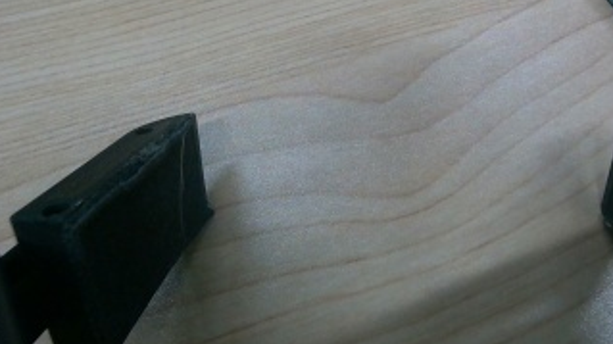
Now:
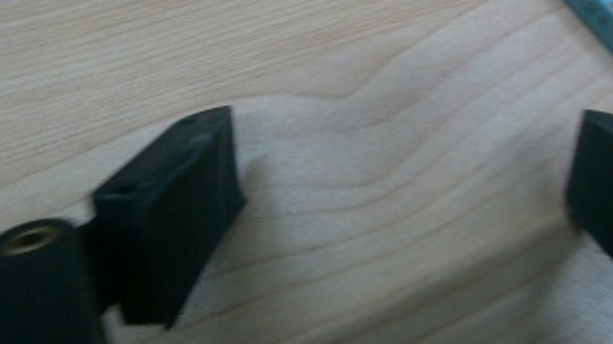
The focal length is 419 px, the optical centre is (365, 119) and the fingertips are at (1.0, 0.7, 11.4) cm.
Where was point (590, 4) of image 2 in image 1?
out of view
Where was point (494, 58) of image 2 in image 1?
[541, 66]
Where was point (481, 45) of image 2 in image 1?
[527, 51]
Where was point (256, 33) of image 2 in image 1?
[292, 30]
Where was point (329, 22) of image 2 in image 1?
[368, 21]
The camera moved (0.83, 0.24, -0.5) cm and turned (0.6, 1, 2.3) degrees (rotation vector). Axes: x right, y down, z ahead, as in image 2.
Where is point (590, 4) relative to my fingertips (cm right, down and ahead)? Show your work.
Same point in image 1: out of view, so can't triangulate
Estimated depth: about 12.0 cm
Right of the camera = (x - centre x) * depth / focal length = (590 - 365) * 12.0 / 419 = 6.4 cm
Down from the camera = (y - centre y) * depth / focal length = (4 - 119) * 12.0 / 419 = -3.3 cm
From the fingertips = (right, down, depth) - fingertips = (6.4, -3.3, 12.0) - (1.0, 0.7, 11.4) = (5.4, -4.0, 0.6) cm
Would closing now pinch that exact spot? no
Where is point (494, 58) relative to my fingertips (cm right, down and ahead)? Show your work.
Same point in image 1: (541, 66)
Lens distortion: small
Without the rotation = (541, 66) rotated by (-0.6, -1, -2.3) degrees = (530, 64)
Disparity in x = 530 - 494 = 36 px
Pixels from centre = 530 - 365 = 165 px
Depth = (focal length * move right - pixels from centre * move ahead) / disparity = (419 * 0.83 - 165 * (-0.5)) / 36 = (347.77 - (-82.5)) / 36 = 430.27 / 36 = 12.0 cm
Right of the camera = (x - centre x) * depth / focal length = (494 - 365) * 12.0 / 419 = 3.7 cm
Down from the camera = (y - centre y) * depth / focal length = (58 - 119) * 12.0 / 419 = -1.7 cm
From the fingertips = (right, down, depth) - fingertips = (3.7, -1.7, 12.0) - (1.0, 0.7, 11.4) = (2.7, -2.4, 0.6) cm
Would closing now pinch that exact spot? no
